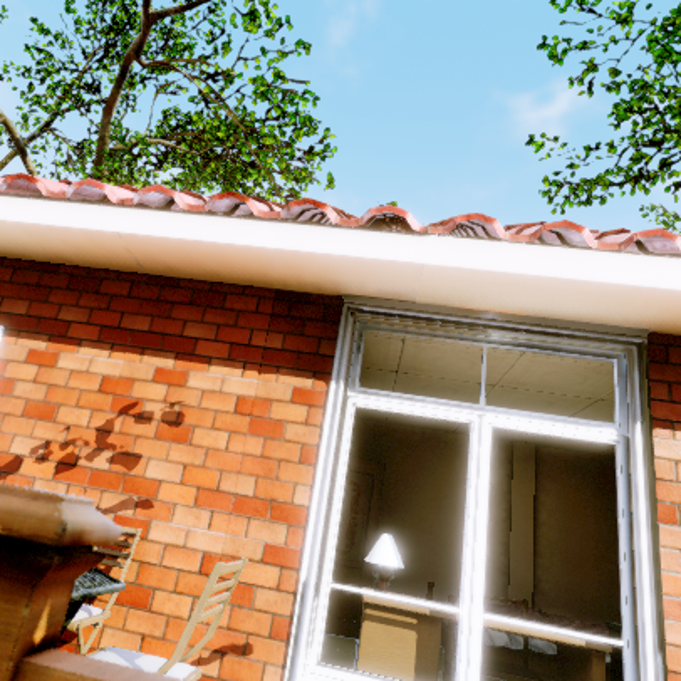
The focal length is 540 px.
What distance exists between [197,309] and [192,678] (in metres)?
2.37

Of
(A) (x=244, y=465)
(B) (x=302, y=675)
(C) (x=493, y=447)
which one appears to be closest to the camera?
(B) (x=302, y=675)

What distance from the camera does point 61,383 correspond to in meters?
3.72

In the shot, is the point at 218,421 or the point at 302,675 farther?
the point at 218,421

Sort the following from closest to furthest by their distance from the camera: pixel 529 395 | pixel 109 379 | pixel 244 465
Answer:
pixel 244 465 < pixel 109 379 < pixel 529 395

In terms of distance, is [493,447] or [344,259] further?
[493,447]

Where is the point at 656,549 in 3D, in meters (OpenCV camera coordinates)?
(1.79, 1.18, 3.26)

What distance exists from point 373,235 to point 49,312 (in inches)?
99.2

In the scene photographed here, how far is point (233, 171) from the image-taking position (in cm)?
1670

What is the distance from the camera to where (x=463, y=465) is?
8.10 meters

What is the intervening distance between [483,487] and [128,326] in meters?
2.68

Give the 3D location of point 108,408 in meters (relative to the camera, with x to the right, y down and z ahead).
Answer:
(-1.63, 0.47, 3.65)

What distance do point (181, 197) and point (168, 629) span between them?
2.68m

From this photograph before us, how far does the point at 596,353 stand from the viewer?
3.72 metres

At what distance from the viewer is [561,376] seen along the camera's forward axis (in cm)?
512

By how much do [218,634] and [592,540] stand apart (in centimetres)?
623

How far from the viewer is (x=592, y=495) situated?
312 inches

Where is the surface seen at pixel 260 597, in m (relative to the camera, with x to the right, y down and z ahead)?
(-0.49, 1.53, 3.23)

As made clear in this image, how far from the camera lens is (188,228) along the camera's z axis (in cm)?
339

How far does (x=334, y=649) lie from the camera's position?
18.9 feet

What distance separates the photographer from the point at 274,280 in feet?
12.4

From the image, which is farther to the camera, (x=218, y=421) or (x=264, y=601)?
(x=218, y=421)

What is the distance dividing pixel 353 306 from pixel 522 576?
5.56 meters
